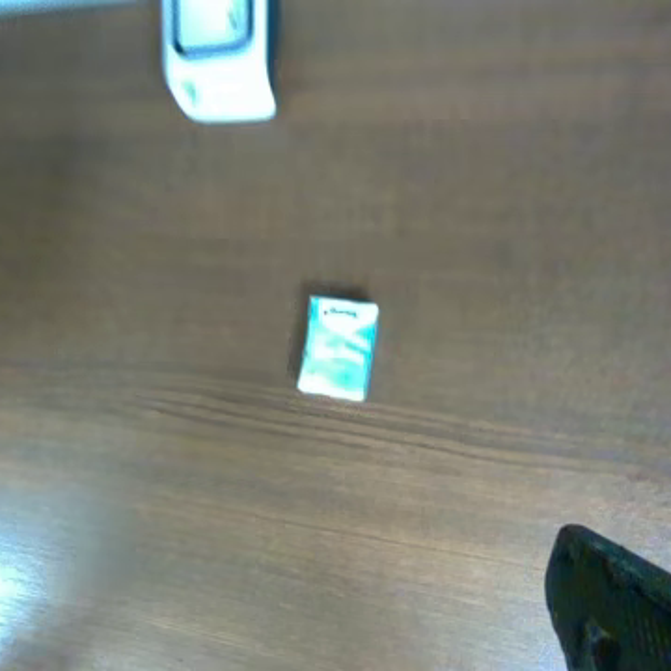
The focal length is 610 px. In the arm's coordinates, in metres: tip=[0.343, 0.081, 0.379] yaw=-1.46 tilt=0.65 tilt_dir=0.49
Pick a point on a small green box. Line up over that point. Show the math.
Small green box: pixel (340, 349)
Spot straight below the gripper: (394, 462)
Offset right in the picture ≈ -0.036 m
Offset up in the picture ≈ 0.086 m
Picture right, in the arm's axes = (cos(yaw), sin(yaw)) = (cos(-1.46), sin(-1.46)) = (0.111, -0.994)
Picture up, in the arm's axes = (-sin(yaw), cos(yaw)) = (0.994, 0.111)
Move = offset right * picture right + offset up * picture up = -0.036 * (0.111, -0.994) + 0.086 * (0.994, 0.111) = (0.081, 0.045) m
New position = tip + move = (0.343, 0.081) + (0.081, 0.045) = (0.424, 0.126) m
Distance to move = sqrt(0.081^2 + 0.045^2) = 0.093 m
Lined up before moving (within 0.02 m)? 0.093 >= 0.02, so no
